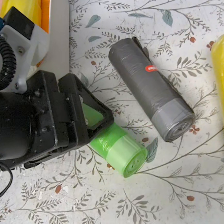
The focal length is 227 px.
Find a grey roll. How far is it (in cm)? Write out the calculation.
Position in the image: (150, 90)
Edge pixels: (135, 98), (165, 77)
Size in the image = sqrt((165 - 135)^2 + (98 - 77)^2) = 37 px
Actual size ≈ 4.4 cm
Distance = focal length * actual size / size in the image = 227 * 4.4 / 37 = 27.0 cm
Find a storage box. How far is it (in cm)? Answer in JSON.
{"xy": [59, 31], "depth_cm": 33.6}
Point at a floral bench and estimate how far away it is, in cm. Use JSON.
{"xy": [171, 223], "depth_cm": 25.5}
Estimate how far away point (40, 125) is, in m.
0.194
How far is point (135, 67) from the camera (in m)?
0.295
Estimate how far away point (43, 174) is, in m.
0.311
